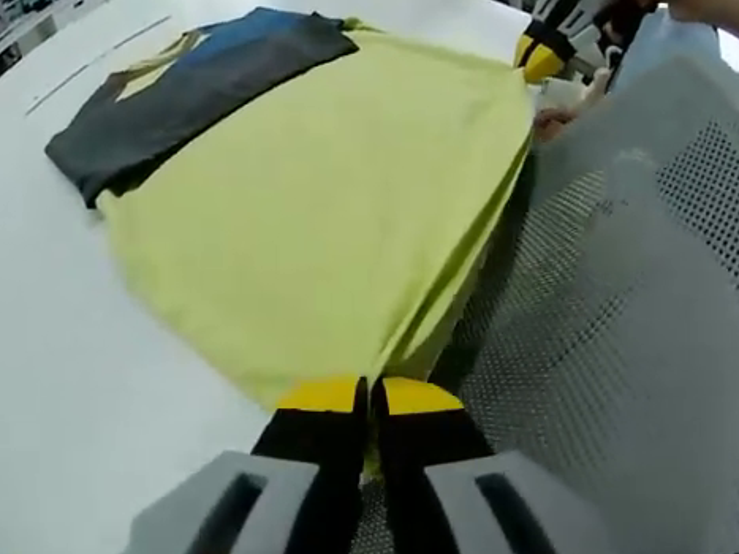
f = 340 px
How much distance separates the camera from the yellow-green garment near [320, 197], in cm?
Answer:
17.5cm
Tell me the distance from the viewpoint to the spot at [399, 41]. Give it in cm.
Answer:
27.8cm
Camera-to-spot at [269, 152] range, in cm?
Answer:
19.2cm
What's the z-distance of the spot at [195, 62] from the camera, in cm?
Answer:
24.4cm
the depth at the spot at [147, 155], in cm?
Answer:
18.4cm
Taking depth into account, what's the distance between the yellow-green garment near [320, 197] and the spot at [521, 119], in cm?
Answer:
16.3cm
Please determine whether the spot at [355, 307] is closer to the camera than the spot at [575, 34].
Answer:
Yes
